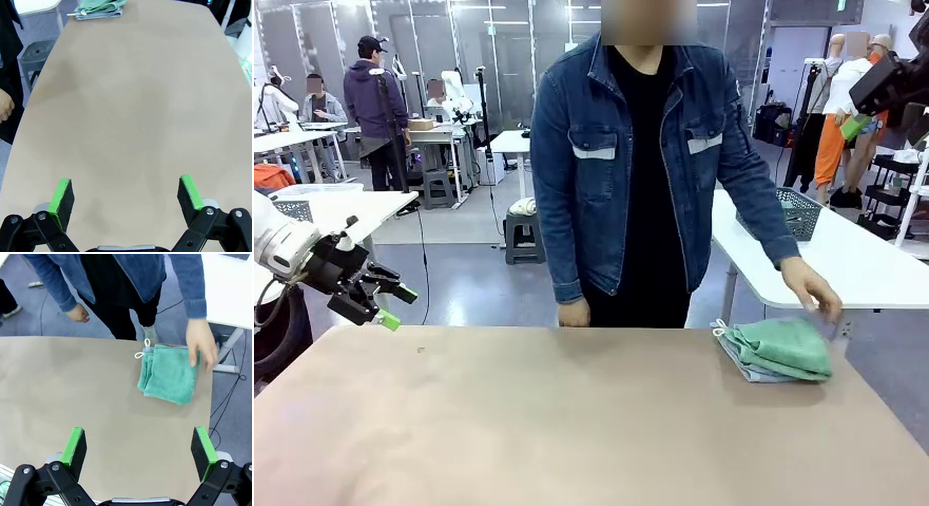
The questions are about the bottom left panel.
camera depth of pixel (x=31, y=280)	215.6 centimeters
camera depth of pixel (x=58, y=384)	70.5 centimeters
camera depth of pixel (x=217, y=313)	68.9 centimeters
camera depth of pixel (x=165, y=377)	61.8 centimeters
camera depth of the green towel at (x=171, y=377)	61.5 centimeters
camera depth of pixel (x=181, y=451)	58.0 centimeters
